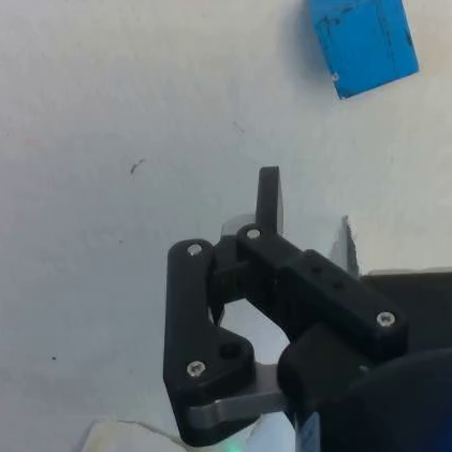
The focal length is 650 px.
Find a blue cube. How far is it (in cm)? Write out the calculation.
Location: (362, 42)
Opposite edges: (321, 51), (409, 29)
Size in the image = √((409 - 321)² + (51 - 29)²) = 91 px
Real size ≈ 5.0 cm
Distance from the camera = focal length · real size / size in the image = 650 · 5.0 / 91 = 35.7 cm
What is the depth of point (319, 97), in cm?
43.6
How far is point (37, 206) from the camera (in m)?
0.48
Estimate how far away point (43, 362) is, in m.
0.57
